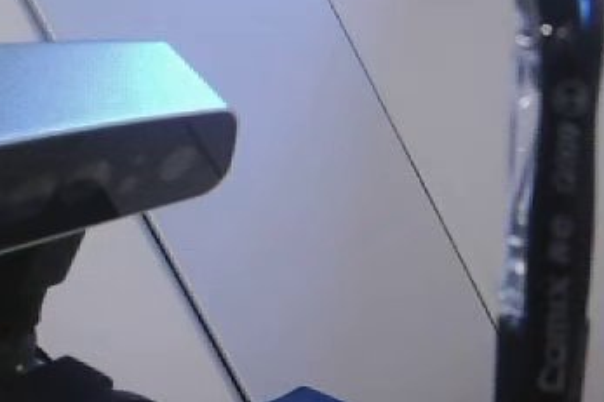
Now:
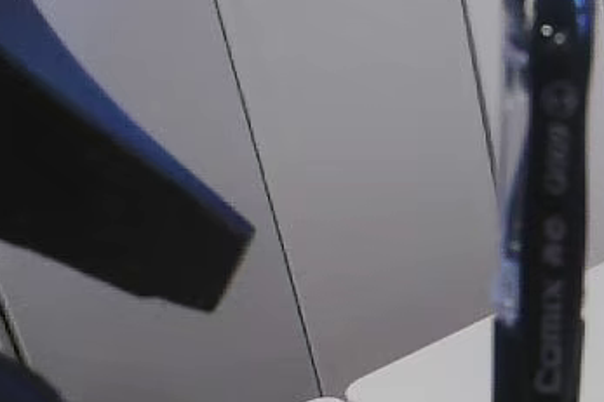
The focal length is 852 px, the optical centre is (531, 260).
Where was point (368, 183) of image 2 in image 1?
[603, 337]
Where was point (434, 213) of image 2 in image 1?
out of view
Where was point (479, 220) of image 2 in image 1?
out of view
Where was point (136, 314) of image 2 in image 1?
out of view
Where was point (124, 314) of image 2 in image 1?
out of view
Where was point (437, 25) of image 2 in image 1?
out of view
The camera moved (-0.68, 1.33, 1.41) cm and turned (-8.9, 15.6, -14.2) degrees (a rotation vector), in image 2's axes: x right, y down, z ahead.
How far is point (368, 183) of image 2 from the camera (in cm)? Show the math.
Match in image 1: (603, 337)
Lens distortion: small
With the camera's turn undone = (603, 337) rotated by (8.9, -15.6, 14.2) degrees = (366, 191)
Shift in y = 191 - 183 = 8 px, too small to triangulate
Depth by eye ≈ 152.3 cm
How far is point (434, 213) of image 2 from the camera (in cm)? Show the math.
Match in image 1: out of view, so can't triangulate
Depth by eye ≈ 160.9 cm
